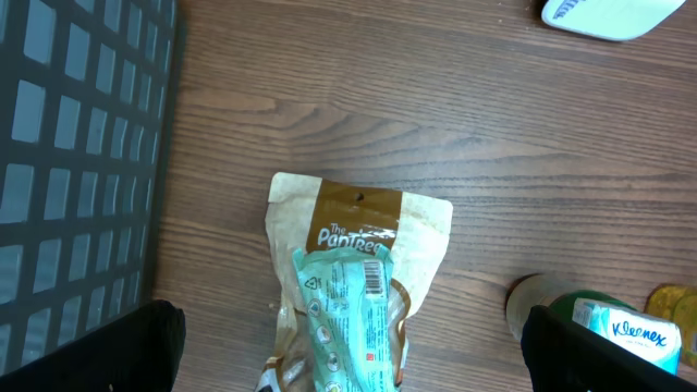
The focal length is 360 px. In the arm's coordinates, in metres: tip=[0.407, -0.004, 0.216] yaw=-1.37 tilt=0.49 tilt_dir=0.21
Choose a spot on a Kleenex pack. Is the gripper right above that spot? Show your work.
Kleenex pack: at (647, 335)
Spot straight below the gripper: (349, 248)
Offset right in the picture ≈ 0.172 m
Offset up in the picture ≈ -0.041 m
Picture right, in the arm's axes = (cos(yaw), sin(yaw)) = (cos(-1.37), sin(-1.37)) = (0.199, -0.980)
Picture up, in the arm's axes = (-sin(yaw), cos(yaw)) = (0.980, 0.199)
Move = offset right · picture right + offset up · picture up = 0.172 · (0.199, -0.980) + (-0.041) · (0.980, 0.199) = (-0.006, -0.177) m
Goal = tip + move = (0.407, -0.004) + (-0.006, -0.177) = (0.401, -0.181) m
Distance to move = √((-0.006)² + (-0.177)²) = 0.177 m
Lined up (within 0.02 m)? 0.177 ≥ 0.02, so no
